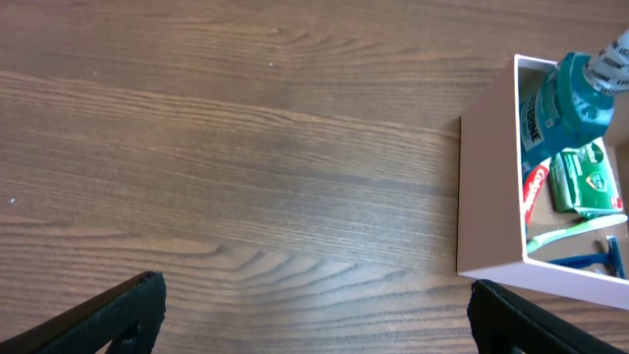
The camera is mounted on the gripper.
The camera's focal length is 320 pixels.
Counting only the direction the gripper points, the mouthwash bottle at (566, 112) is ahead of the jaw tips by 6 inches.
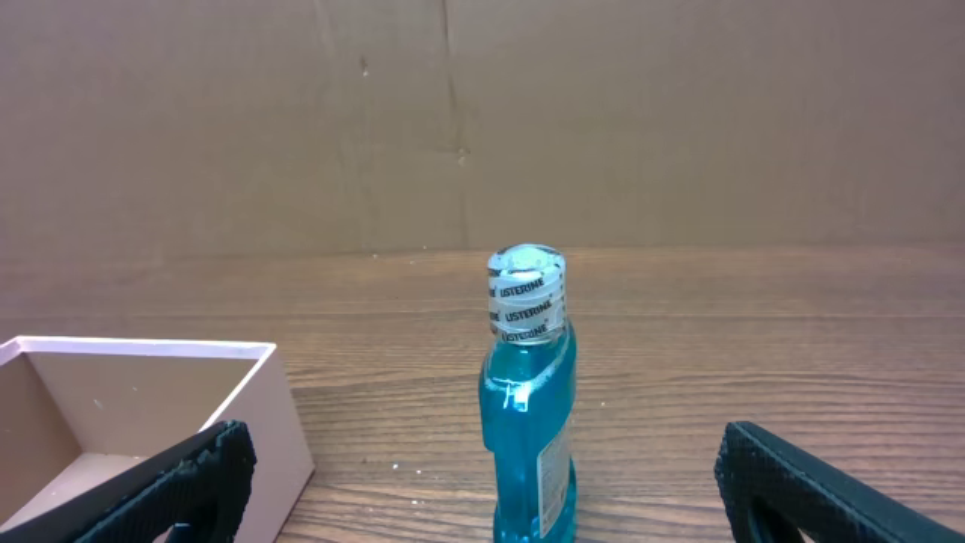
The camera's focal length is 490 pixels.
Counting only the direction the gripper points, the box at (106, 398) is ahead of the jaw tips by 7 inches.
